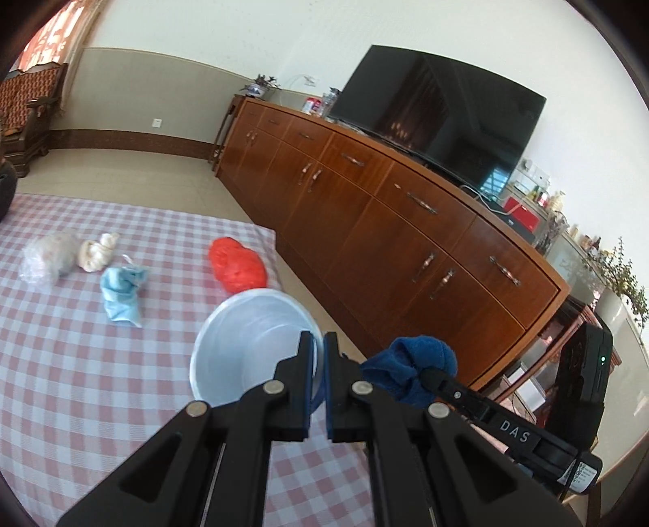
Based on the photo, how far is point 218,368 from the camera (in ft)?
0.413

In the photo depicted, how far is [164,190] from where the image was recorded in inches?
54.77

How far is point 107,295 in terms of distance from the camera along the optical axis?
178 mm

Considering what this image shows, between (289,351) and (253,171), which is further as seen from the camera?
(253,171)

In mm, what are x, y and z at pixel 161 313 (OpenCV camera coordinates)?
(-169, 41, 230)

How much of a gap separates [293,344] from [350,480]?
0.531 feet

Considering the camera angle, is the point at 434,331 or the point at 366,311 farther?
the point at 366,311

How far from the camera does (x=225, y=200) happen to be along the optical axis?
166.4cm

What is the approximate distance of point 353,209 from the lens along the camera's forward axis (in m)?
1.021

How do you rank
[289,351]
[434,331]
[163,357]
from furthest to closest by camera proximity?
[434,331] > [163,357] > [289,351]

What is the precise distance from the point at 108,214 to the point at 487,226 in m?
0.973

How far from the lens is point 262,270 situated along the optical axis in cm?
29.4

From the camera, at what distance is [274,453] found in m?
0.172

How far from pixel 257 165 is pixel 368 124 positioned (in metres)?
0.767

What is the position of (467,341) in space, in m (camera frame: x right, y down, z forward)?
(0.518, 0.223, 0.719)

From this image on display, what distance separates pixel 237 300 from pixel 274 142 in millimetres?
1519

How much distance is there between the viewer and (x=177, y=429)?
0.177 feet
